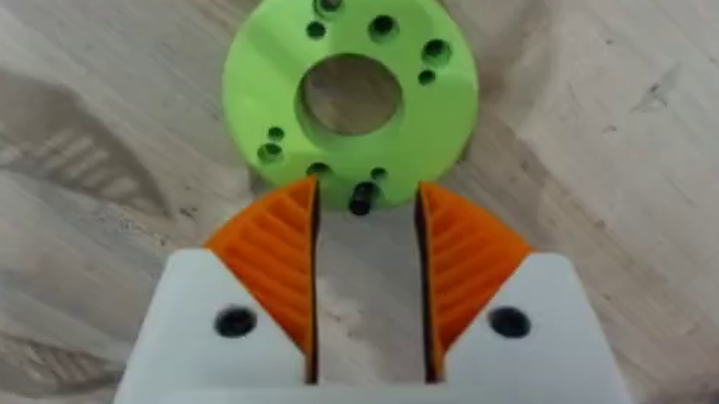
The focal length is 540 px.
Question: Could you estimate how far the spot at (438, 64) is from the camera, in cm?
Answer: 17.8 cm.

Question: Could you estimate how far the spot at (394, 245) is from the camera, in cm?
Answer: 23.9 cm.

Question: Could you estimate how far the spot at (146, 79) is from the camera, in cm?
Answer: 20.1 cm.

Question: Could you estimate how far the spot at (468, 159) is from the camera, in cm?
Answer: 21.7 cm.

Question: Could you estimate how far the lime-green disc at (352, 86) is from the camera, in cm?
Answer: 20.1 cm.

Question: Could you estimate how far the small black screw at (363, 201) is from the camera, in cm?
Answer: 19.9 cm.

